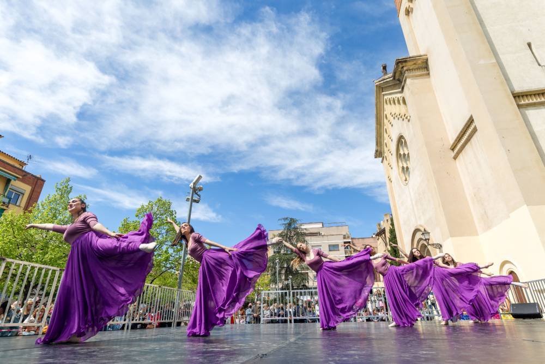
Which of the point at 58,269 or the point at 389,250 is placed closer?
the point at 58,269

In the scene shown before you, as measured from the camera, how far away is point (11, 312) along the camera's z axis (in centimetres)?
634

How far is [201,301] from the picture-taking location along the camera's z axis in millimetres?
5027

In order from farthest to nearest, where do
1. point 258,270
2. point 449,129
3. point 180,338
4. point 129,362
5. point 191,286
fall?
point 191,286 > point 449,129 > point 258,270 > point 180,338 > point 129,362

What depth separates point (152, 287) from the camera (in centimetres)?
926

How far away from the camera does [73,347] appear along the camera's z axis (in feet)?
9.64

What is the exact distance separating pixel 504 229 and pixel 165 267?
21097 mm

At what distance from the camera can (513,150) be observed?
10.0 m

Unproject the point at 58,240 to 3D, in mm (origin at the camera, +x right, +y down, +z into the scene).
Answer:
(-14890, 4049, 20500)

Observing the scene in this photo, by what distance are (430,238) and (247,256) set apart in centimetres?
1266

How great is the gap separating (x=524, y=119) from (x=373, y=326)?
9841mm

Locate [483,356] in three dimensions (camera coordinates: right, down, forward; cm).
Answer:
(131, 109, 184)

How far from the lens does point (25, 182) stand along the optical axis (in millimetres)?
31172

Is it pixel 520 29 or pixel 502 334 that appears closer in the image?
pixel 502 334

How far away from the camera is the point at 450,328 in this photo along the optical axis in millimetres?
5406

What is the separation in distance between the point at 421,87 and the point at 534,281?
34.8 ft

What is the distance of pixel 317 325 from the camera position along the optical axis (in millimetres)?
9008

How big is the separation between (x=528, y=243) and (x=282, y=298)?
32.8 feet

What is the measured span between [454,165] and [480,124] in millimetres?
3148

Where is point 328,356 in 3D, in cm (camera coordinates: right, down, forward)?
(39, 122, 206)

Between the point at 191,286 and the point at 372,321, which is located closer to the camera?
the point at 372,321

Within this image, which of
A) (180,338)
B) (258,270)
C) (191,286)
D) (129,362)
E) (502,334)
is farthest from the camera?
(191,286)

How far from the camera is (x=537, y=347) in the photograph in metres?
2.22
